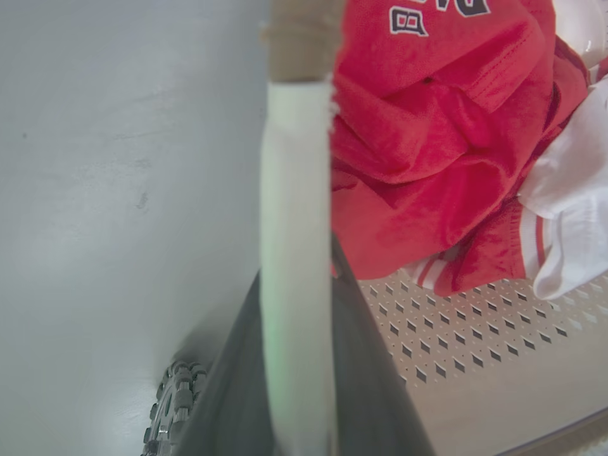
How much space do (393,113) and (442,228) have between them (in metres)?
0.081

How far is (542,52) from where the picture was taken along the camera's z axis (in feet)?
0.545

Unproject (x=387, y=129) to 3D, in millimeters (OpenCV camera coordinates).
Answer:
(44, -52, 161)

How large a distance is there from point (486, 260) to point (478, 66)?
121 mm

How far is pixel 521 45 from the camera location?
158mm

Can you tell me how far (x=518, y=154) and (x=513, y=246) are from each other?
0.201 feet

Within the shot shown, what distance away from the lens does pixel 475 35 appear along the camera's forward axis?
15.6cm

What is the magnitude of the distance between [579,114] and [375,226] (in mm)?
156

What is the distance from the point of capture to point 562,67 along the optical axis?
18.1cm

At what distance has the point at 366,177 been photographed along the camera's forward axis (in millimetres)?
184

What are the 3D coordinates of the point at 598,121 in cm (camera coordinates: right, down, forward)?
(18.5, -6.7, 18.1)

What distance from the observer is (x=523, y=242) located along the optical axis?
0.196 m

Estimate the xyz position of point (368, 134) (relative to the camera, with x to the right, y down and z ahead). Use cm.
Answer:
(3.5, -5.0, 16.5)

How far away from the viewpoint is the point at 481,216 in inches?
7.30

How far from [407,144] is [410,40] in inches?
2.11

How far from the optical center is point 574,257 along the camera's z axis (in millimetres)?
188

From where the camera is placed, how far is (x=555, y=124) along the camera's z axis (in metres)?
0.187

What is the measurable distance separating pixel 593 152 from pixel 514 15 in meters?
0.098
